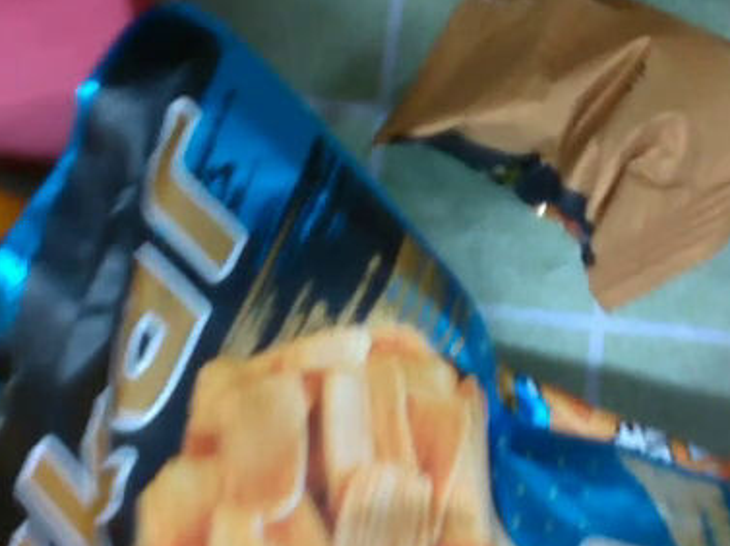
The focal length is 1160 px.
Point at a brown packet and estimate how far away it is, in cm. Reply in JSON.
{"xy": [535, 55], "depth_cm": 23.5}
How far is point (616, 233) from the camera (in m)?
0.234
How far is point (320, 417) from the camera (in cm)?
20.3
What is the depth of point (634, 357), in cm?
23.8
